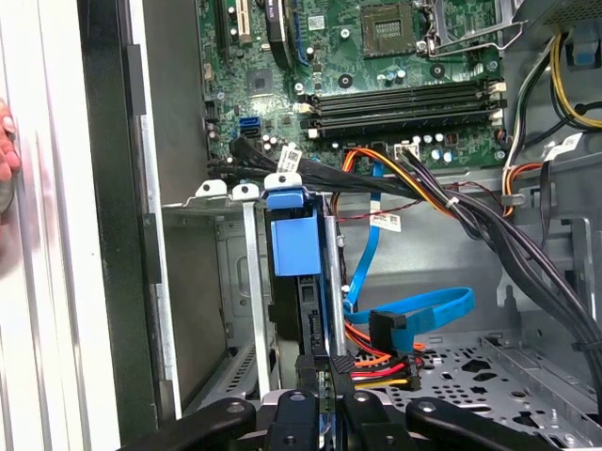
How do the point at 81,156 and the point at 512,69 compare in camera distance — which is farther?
the point at 81,156

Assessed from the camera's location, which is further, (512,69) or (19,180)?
(19,180)

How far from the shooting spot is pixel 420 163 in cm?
26.0

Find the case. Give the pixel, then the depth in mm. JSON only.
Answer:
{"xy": [114, 236], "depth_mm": 163}

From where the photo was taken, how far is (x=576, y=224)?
0.23m

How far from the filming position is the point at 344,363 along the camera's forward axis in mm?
149

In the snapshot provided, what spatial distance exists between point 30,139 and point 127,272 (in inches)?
11.11

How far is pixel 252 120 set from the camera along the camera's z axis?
31.2 cm

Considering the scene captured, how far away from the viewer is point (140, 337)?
164 mm

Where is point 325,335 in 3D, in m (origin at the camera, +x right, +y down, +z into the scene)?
(0.013, 0.052, 0.181)

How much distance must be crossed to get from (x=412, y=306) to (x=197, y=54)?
0.864 ft

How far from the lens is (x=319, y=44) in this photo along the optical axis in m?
0.31

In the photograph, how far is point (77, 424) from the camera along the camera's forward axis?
354 mm

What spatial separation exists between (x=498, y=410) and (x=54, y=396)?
38.3cm

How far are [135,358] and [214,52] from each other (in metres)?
0.26

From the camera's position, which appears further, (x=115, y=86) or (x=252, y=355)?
(x=252, y=355)

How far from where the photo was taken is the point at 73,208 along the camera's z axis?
351mm

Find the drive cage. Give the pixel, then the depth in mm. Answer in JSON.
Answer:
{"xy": [212, 197], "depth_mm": 181}

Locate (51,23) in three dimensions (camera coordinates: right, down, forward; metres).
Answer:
(-0.234, -0.196, 0.349)
